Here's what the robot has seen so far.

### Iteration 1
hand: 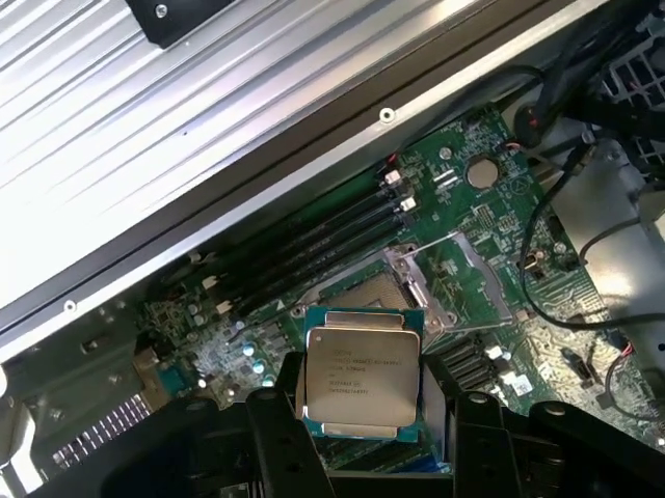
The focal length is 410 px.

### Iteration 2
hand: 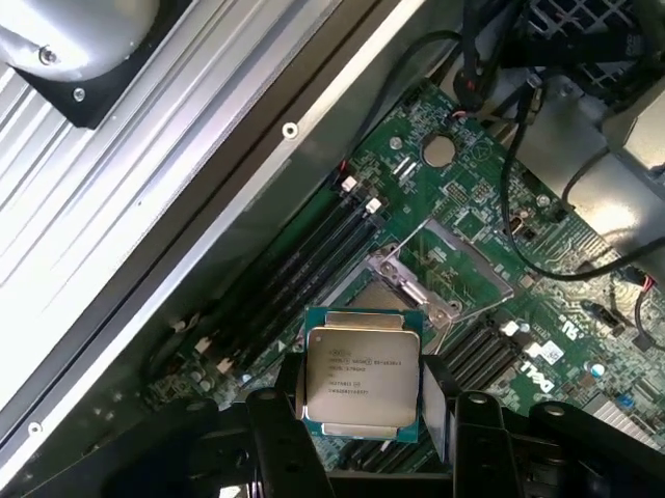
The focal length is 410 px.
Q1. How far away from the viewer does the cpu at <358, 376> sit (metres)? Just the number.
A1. 0.136

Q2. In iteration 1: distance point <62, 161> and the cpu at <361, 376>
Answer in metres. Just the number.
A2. 0.326

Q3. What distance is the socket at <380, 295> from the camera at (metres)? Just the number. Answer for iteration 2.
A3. 0.274

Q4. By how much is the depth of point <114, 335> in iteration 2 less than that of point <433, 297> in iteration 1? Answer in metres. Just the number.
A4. 0.144

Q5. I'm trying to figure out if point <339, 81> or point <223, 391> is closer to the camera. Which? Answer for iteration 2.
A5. point <339, 81>

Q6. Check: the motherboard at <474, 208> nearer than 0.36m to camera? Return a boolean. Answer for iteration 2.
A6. true

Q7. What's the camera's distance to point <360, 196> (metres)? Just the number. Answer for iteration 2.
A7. 0.255

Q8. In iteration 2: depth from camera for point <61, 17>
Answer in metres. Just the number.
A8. 0.257

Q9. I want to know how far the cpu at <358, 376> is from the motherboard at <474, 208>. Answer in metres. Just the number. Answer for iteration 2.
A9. 0.169

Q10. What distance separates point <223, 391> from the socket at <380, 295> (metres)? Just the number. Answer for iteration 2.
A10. 0.135

